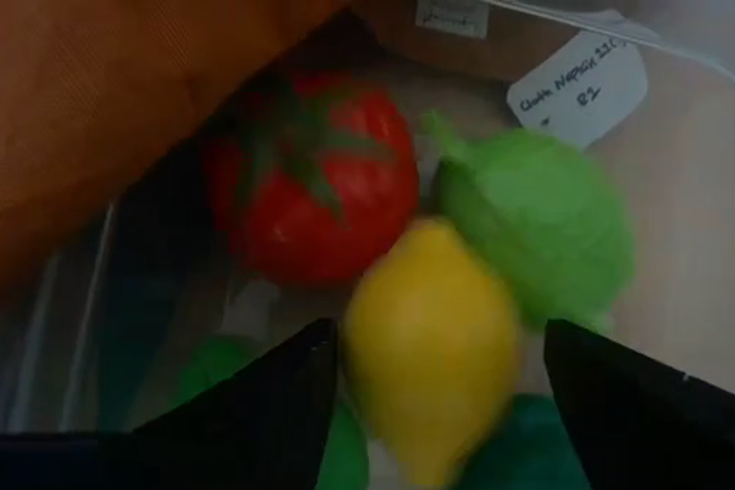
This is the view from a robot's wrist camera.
1. Imagine someone sliding the red tomato located at (x=309, y=245) over to the yellow produce. Right or left, in the image?
Right
2. To put the yellow produce at the red tomato located at (x=309, y=245), which way in the frame must it move? Answer with up or down.
Up
3. Is the yellow produce over 2.5 centimeters across? Yes or no?
Yes
